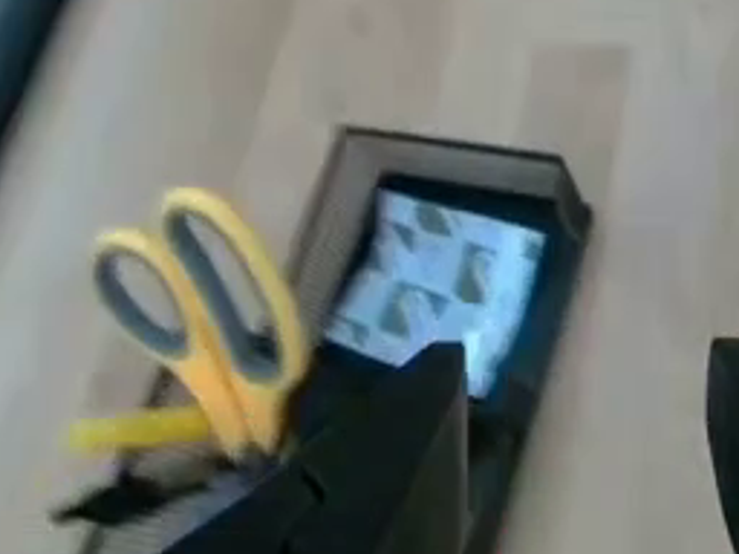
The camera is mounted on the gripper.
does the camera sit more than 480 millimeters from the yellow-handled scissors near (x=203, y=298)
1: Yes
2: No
2: No
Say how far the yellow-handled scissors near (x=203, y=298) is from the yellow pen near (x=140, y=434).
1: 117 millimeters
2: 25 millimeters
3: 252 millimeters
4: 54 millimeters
4: 54 millimeters
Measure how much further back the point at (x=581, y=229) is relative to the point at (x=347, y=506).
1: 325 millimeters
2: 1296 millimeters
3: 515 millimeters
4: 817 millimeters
1: 325 millimeters
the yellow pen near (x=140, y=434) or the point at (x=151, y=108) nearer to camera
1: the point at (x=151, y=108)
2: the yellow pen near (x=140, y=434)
2: the yellow pen near (x=140, y=434)
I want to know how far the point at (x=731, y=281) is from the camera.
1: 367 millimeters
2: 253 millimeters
1: 367 millimeters
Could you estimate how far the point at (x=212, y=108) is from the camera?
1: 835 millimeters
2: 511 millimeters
2: 511 millimeters
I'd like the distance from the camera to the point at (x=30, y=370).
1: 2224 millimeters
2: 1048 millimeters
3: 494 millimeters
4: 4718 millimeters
3: 494 millimeters
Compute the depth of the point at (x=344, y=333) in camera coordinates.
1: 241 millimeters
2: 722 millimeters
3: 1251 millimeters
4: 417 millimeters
4: 417 millimeters
